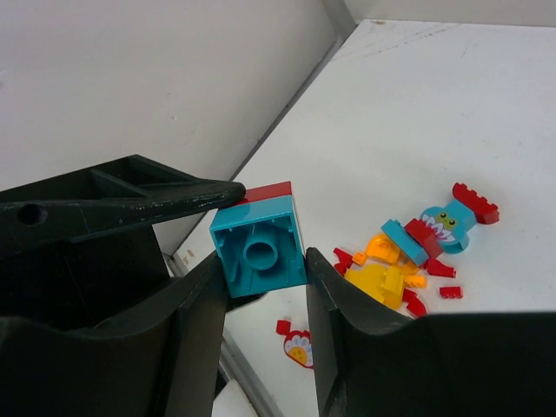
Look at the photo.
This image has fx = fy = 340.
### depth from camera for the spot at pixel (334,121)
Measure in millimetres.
682 millimetres

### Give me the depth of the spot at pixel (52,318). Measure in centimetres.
15.4 centimetres

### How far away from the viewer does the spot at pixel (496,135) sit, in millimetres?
479 millimetres

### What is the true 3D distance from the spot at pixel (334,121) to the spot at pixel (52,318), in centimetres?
61.2 centimetres

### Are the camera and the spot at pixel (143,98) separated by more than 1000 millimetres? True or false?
false

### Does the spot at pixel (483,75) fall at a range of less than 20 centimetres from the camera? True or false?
false

